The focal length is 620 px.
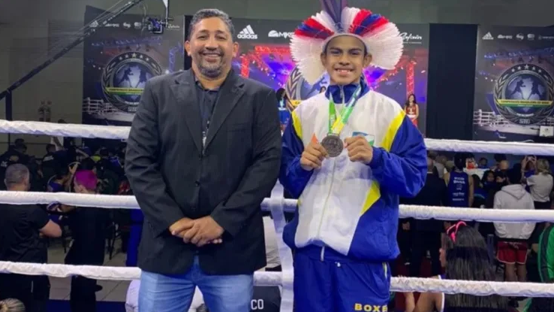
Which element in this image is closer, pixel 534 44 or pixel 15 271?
pixel 15 271

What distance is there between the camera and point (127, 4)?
1040 cm

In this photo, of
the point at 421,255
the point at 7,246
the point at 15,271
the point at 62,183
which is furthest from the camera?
the point at 62,183

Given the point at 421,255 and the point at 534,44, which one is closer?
the point at 421,255

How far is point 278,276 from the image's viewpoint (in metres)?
2.25

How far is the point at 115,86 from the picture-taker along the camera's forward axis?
10.6 metres

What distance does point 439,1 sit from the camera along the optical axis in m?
11.6

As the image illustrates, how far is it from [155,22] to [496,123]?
5.83 meters

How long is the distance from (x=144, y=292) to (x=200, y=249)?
23 centimetres

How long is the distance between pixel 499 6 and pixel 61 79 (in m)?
8.20

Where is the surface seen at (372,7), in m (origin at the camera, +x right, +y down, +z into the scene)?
(1.73, -2.69, 11.20)

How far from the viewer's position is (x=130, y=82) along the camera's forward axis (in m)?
10.6

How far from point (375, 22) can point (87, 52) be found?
942 cm

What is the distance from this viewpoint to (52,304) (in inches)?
181

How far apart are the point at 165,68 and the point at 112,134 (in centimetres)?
850

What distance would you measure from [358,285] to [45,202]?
124cm

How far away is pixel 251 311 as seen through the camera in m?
2.53

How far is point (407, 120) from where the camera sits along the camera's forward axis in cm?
195

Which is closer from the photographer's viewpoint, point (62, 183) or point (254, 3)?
point (62, 183)

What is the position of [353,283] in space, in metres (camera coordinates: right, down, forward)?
(0.23, 0.38, 1.86)

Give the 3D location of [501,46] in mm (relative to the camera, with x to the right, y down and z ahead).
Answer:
(3731, -1819, 10258)

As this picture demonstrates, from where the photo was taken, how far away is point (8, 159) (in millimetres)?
7841

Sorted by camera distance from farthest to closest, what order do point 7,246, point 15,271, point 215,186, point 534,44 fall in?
point 534,44
point 7,246
point 15,271
point 215,186
